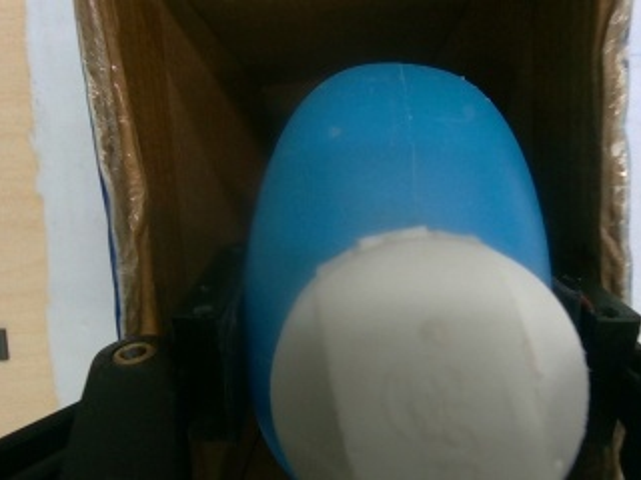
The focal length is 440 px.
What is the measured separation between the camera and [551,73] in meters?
0.094

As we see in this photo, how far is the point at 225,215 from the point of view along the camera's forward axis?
0.135 meters

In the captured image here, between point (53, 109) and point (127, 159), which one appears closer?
point (127, 159)

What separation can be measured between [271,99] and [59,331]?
18.1 cm

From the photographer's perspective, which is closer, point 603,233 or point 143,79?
point 603,233

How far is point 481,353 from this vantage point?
53 millimetres

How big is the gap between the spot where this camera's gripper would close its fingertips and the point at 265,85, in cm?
14.0

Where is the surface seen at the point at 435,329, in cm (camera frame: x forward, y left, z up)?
(5.4, -1.5, -1.1)

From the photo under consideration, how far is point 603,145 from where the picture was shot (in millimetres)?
76

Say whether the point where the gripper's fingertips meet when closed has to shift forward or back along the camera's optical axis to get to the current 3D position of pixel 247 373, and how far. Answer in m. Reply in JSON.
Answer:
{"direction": "back", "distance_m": 0.031}

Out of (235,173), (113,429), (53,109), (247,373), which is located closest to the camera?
(113,429)

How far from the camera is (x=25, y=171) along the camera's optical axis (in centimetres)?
26.4

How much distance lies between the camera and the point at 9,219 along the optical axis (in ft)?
0.876

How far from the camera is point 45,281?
26.9 centimetres

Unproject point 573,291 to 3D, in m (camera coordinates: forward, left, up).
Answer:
(0.072, -0.043, -0.009)

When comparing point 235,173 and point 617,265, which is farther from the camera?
point 235,173

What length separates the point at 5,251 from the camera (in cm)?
26.9

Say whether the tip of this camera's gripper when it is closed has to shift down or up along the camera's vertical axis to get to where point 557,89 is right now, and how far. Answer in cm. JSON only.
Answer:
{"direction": "up", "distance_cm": 3.9}

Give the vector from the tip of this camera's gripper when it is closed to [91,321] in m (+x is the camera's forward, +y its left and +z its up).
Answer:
(0.143, 0.147, -0.040)

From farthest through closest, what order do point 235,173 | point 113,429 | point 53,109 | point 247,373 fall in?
1. point 53,109
2. point 235,173
3. point 247,373
4. point 113,429

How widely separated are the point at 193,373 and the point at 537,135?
8.6 centimetres

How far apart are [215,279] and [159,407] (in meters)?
0.028

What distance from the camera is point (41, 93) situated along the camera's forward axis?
24.4 centimetres

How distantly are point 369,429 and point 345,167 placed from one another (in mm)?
39

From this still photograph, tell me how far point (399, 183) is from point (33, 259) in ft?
0.901

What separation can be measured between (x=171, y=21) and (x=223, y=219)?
5.5cm

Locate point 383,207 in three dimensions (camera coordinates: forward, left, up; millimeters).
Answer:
(67, -10, 5)
